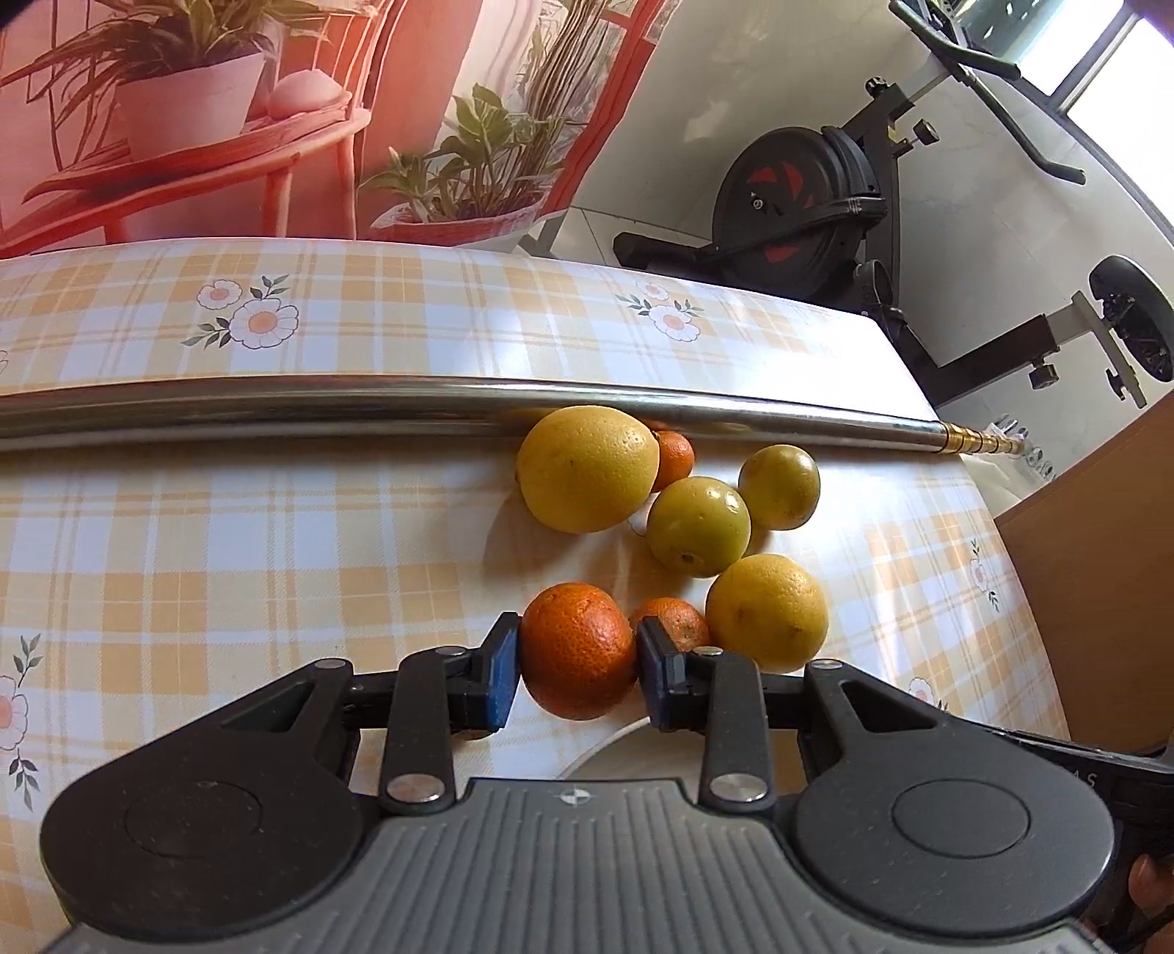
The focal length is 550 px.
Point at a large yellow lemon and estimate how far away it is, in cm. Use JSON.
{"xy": [588, 468], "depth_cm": 21.4}
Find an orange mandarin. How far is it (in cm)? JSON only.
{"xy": [578, 650], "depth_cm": 12.6}
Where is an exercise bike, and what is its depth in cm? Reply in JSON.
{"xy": [808, 191], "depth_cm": 97.4}
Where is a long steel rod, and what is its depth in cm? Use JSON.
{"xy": [294, 412], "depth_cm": 20.3}
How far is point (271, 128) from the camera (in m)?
0.370
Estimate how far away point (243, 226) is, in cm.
43.6
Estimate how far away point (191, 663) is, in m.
0.160
